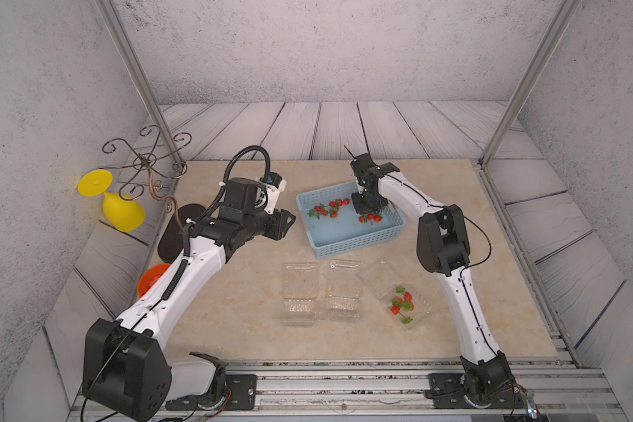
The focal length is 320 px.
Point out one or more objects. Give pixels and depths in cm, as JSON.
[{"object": "aluminium base rail", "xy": [282, 384], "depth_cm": 76.4}, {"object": "dark wire jewellery stand", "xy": [147, 159], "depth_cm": 80.2}, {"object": "yellow plastic goblet", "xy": [123, 211], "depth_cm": 79.3}]
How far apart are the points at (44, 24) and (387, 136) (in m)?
0.99
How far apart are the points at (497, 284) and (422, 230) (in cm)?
44.9
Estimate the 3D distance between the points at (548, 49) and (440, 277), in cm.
74.1
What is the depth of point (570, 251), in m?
0.87
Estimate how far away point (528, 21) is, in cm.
88.6
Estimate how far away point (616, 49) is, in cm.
72.8
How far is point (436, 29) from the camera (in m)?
0.90
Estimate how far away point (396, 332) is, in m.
0.83
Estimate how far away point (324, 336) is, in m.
0.83
